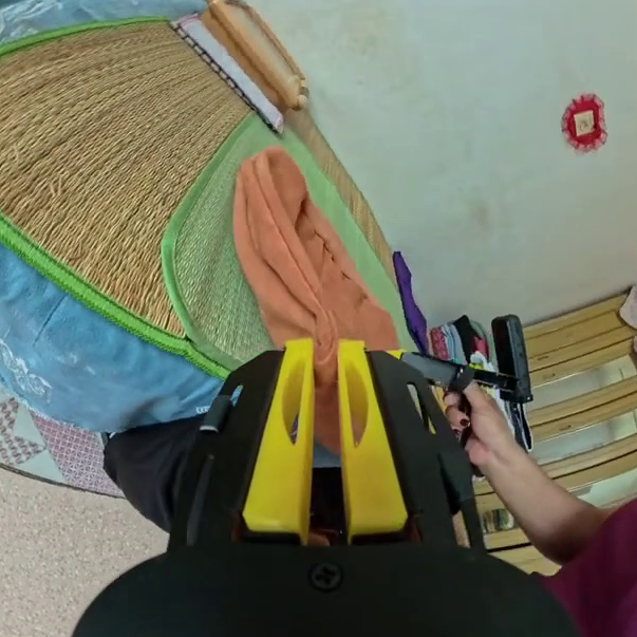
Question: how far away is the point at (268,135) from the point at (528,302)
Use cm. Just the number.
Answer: 280.4

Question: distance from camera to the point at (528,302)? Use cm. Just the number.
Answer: 250.2

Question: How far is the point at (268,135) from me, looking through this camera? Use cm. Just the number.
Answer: 84.0

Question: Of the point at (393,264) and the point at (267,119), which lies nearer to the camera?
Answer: point at (267,119)

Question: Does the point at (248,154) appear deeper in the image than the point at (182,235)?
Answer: yes

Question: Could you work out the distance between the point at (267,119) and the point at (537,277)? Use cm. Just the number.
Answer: 254.2

